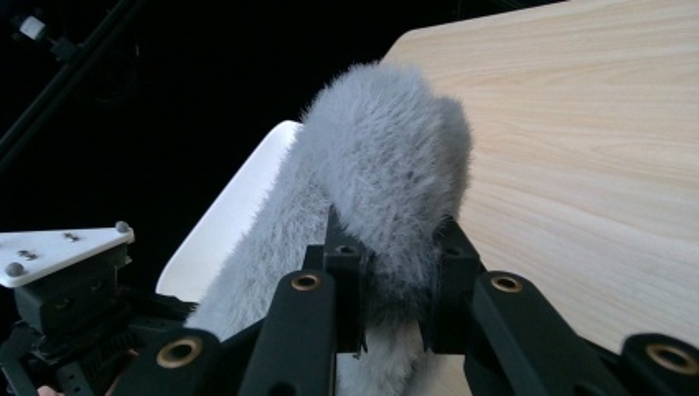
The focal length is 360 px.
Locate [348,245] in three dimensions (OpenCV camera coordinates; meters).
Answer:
(0.000, 0.011, 0.084)

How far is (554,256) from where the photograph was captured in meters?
0.251

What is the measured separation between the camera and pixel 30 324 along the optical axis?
0.198 m

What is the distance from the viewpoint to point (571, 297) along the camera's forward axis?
0.230 m

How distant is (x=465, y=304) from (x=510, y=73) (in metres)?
0.374

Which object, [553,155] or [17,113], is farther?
[17,113]

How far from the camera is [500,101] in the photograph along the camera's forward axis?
1.215ft

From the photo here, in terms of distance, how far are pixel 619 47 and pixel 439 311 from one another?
35.3cm

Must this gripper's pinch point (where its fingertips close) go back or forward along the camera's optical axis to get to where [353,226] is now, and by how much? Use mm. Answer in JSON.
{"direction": "back", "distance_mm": 21}

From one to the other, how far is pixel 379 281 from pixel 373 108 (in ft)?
0.152

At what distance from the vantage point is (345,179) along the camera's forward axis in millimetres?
97

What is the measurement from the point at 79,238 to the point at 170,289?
26.9 cm

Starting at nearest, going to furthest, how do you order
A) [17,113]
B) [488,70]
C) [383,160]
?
[383,160] < [488,70] < [17,113]

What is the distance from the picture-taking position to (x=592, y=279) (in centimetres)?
22.8

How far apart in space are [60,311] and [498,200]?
31.7cm

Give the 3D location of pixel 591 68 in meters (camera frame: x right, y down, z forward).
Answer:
(0.217, -0.116, 0.318)

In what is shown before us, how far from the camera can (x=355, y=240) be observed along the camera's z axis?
87mm

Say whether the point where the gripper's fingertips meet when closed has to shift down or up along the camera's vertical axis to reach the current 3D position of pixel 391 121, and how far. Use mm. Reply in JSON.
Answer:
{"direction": "up", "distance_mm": 27}

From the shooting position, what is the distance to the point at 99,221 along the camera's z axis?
97.1cm

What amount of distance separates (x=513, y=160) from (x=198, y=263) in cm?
40.7

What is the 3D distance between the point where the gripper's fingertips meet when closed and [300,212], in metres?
0.026

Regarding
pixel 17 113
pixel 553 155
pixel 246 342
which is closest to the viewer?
pixel 246 342

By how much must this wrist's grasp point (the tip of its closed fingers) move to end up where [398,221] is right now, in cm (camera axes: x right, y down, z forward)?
(0.3, -0.1, -2.5)

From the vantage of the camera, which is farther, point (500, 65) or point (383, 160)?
point (500, 65)

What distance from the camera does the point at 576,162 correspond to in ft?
0.913

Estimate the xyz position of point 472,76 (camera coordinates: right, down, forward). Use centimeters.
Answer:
(14.6, -14.4, 42.4)

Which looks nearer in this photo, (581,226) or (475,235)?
(581,226)
